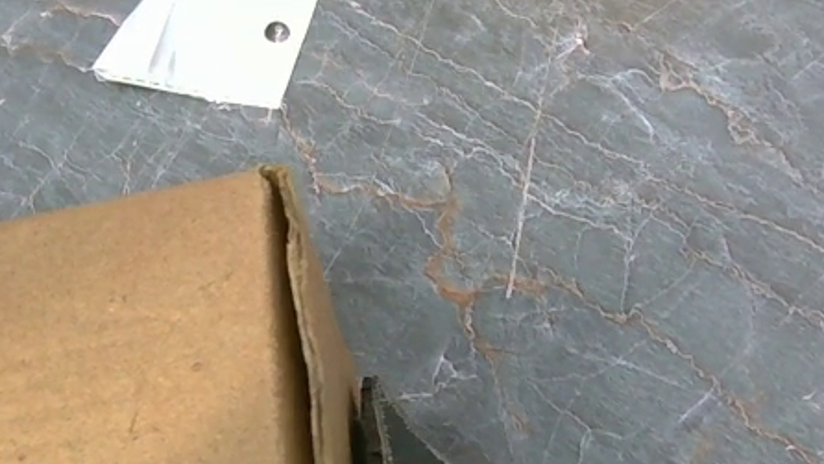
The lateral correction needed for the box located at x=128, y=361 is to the left.
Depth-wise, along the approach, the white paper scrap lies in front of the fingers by 0.13 m.
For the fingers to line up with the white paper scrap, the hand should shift 0.04 m left.
